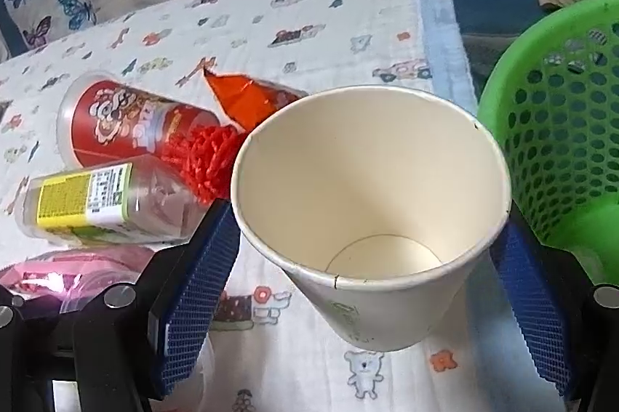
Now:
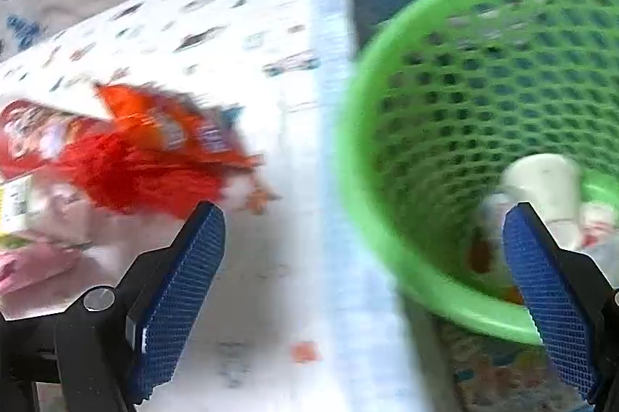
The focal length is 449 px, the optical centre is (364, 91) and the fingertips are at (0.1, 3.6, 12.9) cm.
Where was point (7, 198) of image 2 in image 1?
[94, 185]
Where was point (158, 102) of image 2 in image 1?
[279, 98]
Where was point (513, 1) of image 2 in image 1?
out of view
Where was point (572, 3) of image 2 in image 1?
out of view
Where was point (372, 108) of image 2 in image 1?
[503, 122]
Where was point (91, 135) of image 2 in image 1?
[200, 126]
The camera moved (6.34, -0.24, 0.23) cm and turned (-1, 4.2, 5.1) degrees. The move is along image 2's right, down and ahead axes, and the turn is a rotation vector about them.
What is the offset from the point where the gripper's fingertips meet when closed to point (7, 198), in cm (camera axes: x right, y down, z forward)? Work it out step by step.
In image 1: (94, 185)
Lens distortion: too large to triangulate
Estimated depth ≈ 22.9 cm
Right of the camera ≈ -24.5 cm
Down from the camera ≈ 7.3 cm
Offset = (right, down, depth) - fingertips = (-24.5, 7.3, 22.9) - (0.1, 3.6, 12.9) = (-24.6, 3.7, 10.0) cm
Between the fingers? no
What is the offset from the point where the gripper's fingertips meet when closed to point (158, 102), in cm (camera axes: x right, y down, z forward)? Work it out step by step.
In image 1: (279, 98)
Lens distortion: too large to triangulate
Estimated depth ≈ 26.8 cm
Right of the camera ≈ -13.3 cm
Down from the camera ≈ 0.7 cm
Offset = (right, down, depth) - fingertips = (-13.3, 0.7, 26.8) - (0.1, 3.6, 12.9) = (-13.4, -2.9, 13.9) cm
Between the fingers? no
